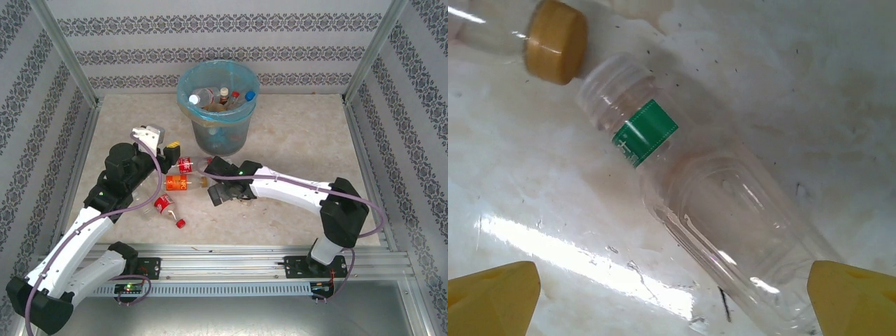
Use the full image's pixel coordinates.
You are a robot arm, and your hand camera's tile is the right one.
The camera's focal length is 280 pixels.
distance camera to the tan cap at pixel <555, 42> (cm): 13.2
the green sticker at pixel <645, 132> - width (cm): 1.8
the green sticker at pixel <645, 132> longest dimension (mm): 28
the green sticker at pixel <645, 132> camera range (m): 0.127
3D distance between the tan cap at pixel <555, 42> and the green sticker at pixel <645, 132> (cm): 6.3
